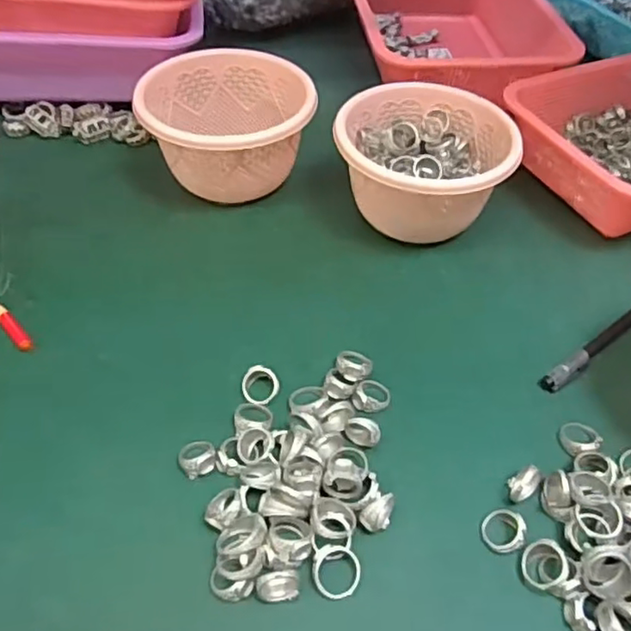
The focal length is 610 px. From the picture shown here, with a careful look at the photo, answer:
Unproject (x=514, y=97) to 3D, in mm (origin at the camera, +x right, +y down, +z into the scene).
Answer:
(188, -206, 555)

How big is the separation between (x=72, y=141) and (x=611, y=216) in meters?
0.521

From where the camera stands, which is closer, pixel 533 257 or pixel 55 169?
pixel 533 257

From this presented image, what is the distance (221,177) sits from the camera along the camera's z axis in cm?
51.0

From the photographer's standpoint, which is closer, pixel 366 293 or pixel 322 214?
pixel 366 293

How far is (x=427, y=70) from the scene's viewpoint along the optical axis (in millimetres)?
709

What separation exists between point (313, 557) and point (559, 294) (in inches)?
11.07

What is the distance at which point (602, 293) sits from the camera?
477 millimetres

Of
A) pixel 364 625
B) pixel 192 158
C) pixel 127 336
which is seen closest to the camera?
pixel 364 625

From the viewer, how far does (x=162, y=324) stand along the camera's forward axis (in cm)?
47.0

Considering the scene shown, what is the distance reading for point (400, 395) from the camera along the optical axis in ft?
1.393

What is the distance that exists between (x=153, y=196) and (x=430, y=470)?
347mm

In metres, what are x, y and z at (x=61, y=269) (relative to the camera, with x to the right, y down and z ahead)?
(-0.200, -0.037, 0.496)

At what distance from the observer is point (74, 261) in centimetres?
50.4

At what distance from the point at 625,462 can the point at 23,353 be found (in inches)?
16.06

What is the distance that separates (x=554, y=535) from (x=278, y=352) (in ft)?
0.716

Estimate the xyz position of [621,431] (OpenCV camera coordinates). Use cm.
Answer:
(20.3, 7.6, 39.8)

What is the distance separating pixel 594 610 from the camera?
1.055 feet

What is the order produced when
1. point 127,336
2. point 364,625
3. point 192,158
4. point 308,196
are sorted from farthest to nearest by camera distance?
point 308,196, point 192,158, point 127,336, point 364,625

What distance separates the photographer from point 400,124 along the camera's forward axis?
535mm

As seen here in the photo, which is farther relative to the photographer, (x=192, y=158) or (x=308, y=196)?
(x=308, y=196)

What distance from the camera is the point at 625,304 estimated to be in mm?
466

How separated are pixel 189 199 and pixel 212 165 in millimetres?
61
